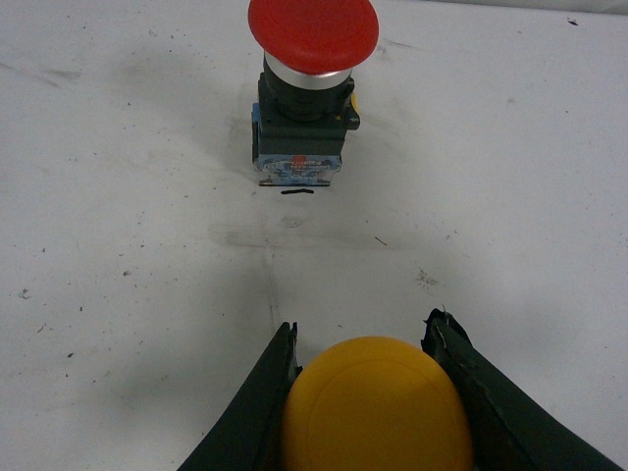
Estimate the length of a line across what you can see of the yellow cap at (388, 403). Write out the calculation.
Real size ≈ 3.5 cm
Edge pixels: (286, 403), (461, 403)
Size in the image = 461 − 286 = 175 px
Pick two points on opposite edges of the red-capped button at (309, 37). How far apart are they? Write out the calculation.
Real size ≈ 3.5 cm
Edge pixels: (255, 37), (377, 37)
Size in the image = 377 − 255 = 122 px
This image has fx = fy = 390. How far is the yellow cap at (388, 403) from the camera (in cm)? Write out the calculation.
Depth = focal length × real size / size in the image = 390 × 3.5 / 175 = 7.8 cm
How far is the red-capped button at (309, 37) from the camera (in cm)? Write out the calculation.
Depth = focal length × real size / size in the image = 390 × 3.5 / 122 = 11.2 cm
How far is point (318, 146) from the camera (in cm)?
15.0
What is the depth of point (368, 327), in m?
0.16
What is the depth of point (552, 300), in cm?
17.3
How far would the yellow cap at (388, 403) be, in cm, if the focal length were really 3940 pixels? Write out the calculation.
Depth = focal length × real size / size in the image = 3940 × 3.5 / 175 = 78.8 cm
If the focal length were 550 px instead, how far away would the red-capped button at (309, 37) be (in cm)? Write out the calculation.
Depth = focal length × real size / size in the image = 550 × 3.5 / 122 = 15.8 cm
